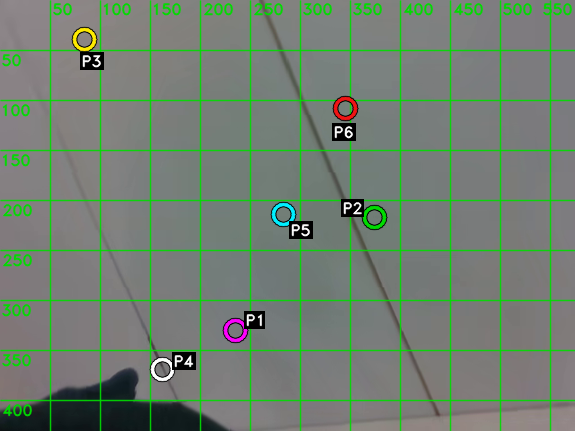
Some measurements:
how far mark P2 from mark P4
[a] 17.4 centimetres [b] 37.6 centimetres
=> b
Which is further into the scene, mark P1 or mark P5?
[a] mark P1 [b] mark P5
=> a
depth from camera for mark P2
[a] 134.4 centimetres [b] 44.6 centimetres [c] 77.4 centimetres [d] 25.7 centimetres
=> b
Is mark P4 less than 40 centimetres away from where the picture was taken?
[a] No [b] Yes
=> a
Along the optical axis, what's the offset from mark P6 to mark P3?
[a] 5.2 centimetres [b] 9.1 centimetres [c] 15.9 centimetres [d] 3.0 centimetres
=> c
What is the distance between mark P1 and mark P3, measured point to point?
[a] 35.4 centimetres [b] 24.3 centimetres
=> a
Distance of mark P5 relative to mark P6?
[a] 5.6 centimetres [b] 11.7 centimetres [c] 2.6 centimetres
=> b
